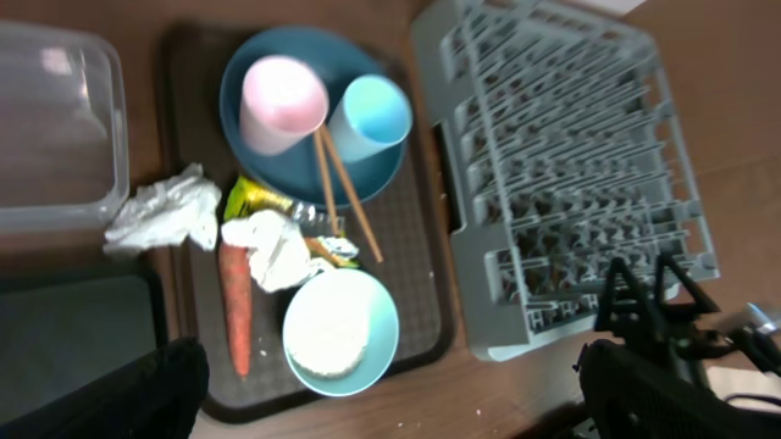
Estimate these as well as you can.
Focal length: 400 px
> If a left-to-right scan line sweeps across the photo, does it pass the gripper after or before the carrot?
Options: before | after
after
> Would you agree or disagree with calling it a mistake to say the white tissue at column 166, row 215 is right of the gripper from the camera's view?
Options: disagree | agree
agree
